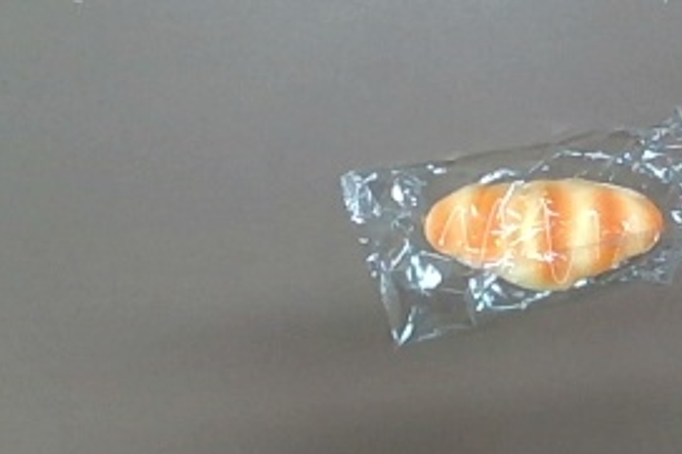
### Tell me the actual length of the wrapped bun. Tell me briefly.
Somewhere around 13.0 cm.

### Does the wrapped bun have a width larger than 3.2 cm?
Yep

